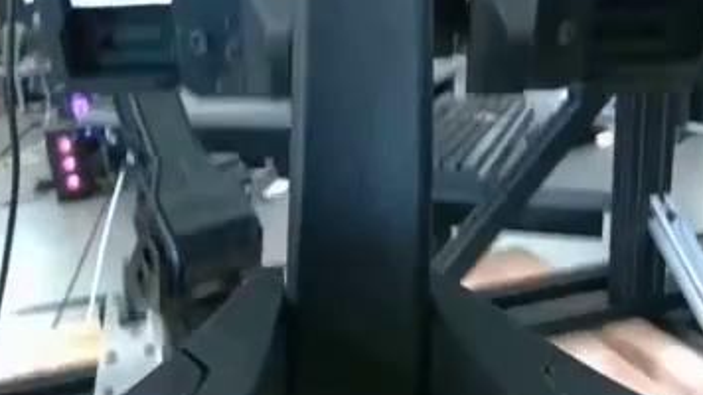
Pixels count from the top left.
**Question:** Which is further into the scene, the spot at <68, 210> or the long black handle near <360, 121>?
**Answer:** The spot at <68, 210>.

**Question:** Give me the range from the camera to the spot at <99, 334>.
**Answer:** 55.3 cm.

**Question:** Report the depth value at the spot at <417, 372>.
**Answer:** 9.0 cm.

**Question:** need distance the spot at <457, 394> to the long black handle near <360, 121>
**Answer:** 3.8 cm.

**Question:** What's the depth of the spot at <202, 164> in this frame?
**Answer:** 44.1 cm.

